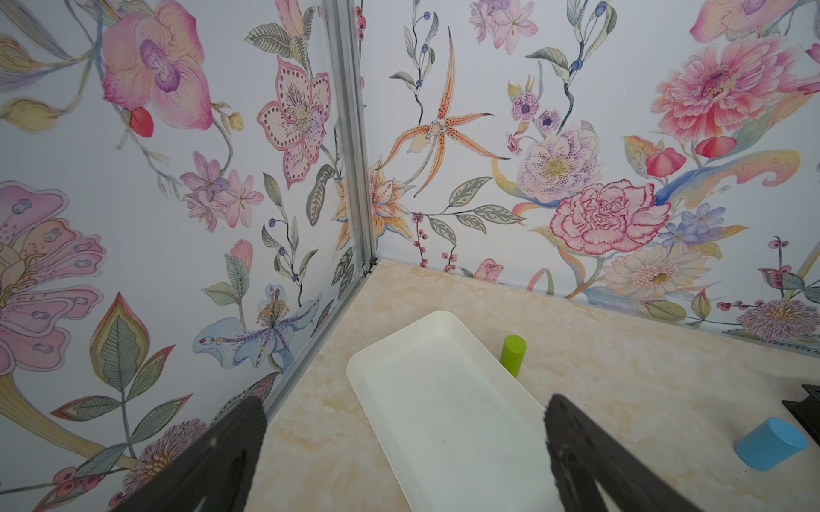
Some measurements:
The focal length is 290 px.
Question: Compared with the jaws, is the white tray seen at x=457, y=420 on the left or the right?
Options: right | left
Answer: right

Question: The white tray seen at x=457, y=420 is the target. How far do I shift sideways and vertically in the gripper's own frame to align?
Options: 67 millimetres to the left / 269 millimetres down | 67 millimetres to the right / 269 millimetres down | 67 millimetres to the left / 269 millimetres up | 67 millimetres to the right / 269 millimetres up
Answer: 67 millimetres to the right / 269 millimetres down

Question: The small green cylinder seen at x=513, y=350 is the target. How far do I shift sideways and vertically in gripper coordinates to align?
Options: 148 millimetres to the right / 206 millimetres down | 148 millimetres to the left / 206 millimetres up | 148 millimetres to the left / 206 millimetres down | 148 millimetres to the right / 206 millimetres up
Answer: 148 millimetres to the right / 206 millimetres down

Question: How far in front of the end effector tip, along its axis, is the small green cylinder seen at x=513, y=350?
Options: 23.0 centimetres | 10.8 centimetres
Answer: 23.0 centimetres

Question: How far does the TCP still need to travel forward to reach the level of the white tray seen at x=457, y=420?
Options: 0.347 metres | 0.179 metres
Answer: 0.179 metres

